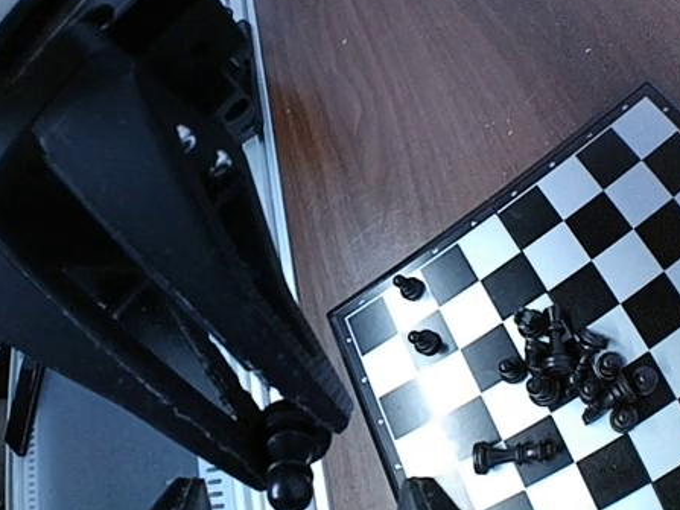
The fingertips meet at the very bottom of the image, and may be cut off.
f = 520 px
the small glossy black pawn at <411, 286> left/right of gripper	right
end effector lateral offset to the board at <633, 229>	right by 7.6 in
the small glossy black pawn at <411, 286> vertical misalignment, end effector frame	down by 3.1 in
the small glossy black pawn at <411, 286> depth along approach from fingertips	8.8 in
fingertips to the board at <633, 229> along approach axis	6.7 in
